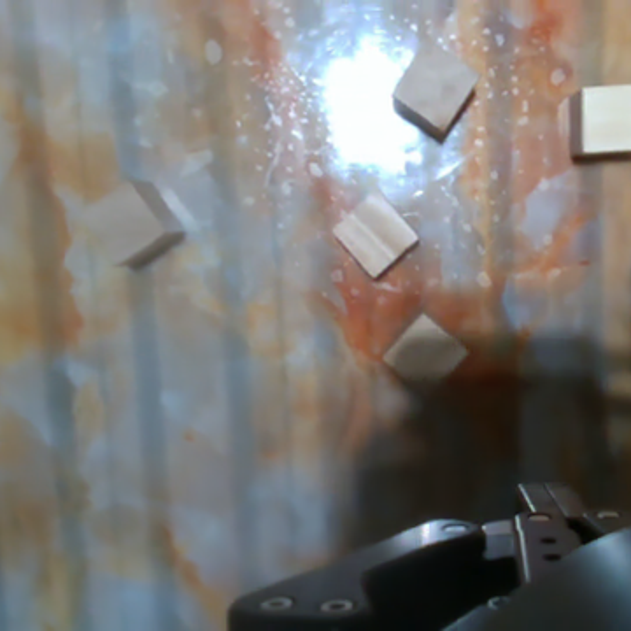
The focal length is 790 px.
- What's the camera depth reading for the turned block @ 439,81? A rough figure will do. Reply in plain English.
- Along the camera's viewing axis, the turned block @ 439,81 is 0.36 m out.
- For this image, determine the depth of the pale block @ 609,107. A rough figure will do. Reply in plain English.
- Along the camera's viewing axis, the pale block @ 609,107 is 0.36 m out.
- 0.019 m wide hole, the turned block @ 439,81 pass or not
- No.
- The pale block @ 609,107 to the turned block @ 439,81, how far? A rough figure will do. Reply in plain English.
- As the crow flies, the pale block @ 609,107 to the turned block @ 439,81 is 0.08 m.
